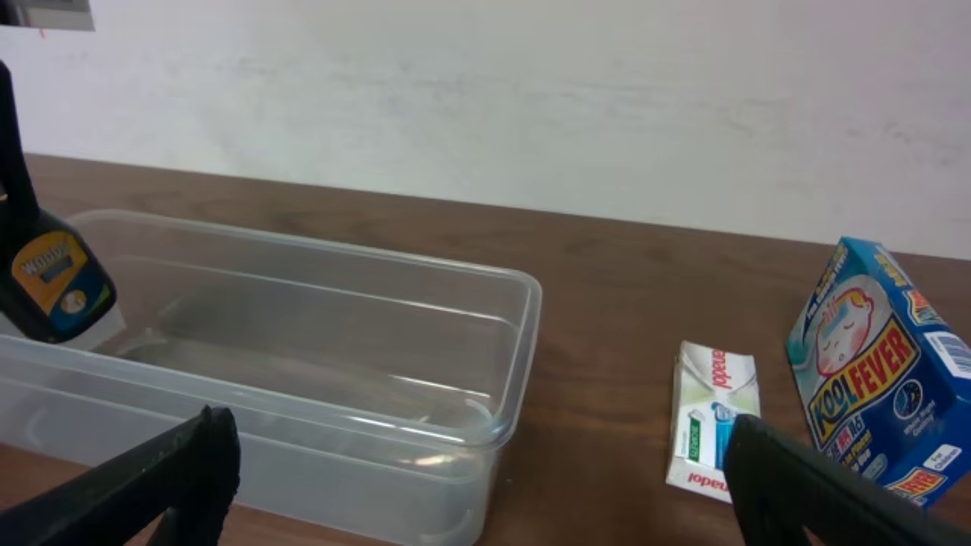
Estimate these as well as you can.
Should someone push the bottle at [58, 296] rightward, as the camera sees it, to bring it within the gripper's reach?

yes

If someone accidentally deleted half the image and the bottle at [58, 296] survived, which half went, left or right?

right

